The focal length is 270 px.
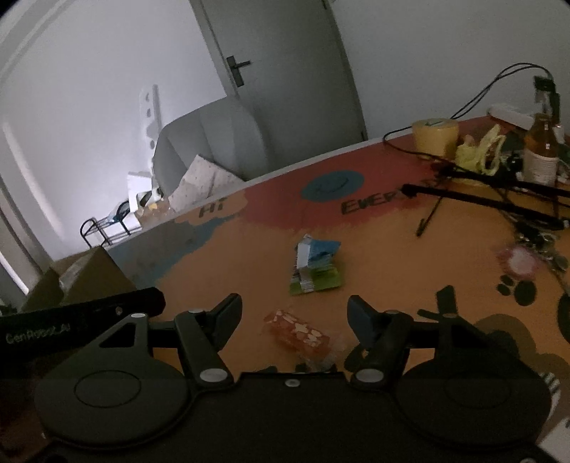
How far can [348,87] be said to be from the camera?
1.690 m

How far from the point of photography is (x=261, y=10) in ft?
4.294

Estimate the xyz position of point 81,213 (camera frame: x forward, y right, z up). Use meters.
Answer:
(1.888, -1.954, 0.203)

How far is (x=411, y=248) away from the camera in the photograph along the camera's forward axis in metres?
0.244

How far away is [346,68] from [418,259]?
1855mm

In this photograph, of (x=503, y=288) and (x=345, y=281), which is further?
(x=345, y=281)

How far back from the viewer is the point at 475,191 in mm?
271

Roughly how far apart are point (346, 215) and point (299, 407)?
11.38 inches

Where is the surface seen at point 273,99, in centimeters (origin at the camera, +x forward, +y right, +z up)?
(169.4, -13.2, 94.8)

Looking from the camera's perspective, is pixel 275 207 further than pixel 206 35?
No

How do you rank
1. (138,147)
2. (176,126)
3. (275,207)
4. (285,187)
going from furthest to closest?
(138,147) > (176,126) > (285,187) > (275,207)

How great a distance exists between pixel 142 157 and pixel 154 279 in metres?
1.807

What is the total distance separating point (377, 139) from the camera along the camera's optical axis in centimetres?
49.3

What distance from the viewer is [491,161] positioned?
0.882 ft

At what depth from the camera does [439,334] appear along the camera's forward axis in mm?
72

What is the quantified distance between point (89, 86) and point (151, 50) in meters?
0.576

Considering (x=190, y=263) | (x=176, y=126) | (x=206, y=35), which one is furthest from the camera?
(x=206, y=35)

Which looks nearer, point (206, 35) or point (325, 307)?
point (325, 307)

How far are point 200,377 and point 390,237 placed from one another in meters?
0.247

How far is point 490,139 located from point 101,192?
246.1 centimetres

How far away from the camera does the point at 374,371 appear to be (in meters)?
0.057

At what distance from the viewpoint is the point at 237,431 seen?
3.9 cm

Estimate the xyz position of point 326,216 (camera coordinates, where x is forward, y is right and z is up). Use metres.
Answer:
(0.335, 0.043, 0.023)
